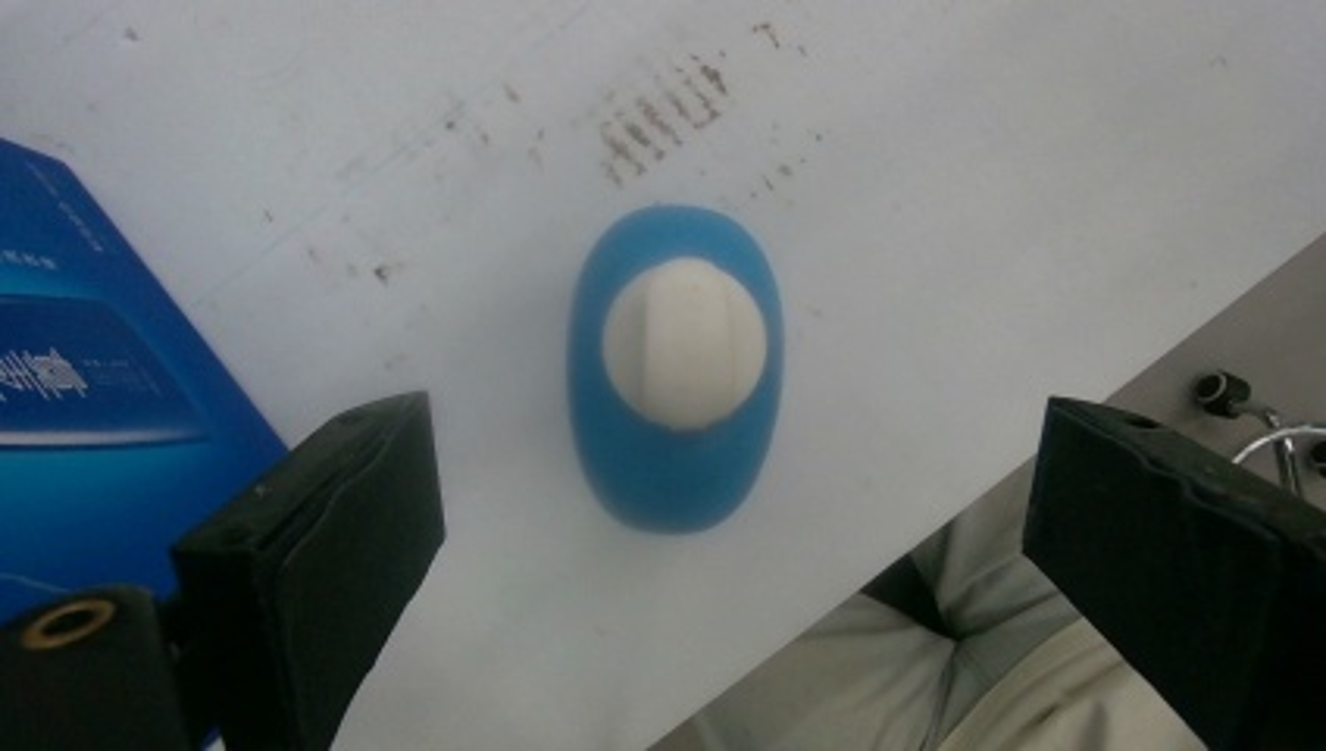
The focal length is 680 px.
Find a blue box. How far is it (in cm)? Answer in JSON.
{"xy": [139, 439], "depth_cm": 23.3}
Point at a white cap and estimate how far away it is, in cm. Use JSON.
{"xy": [683, 330], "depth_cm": 12.7}
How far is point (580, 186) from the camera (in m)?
0.319
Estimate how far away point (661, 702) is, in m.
0.327
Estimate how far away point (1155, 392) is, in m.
0.992
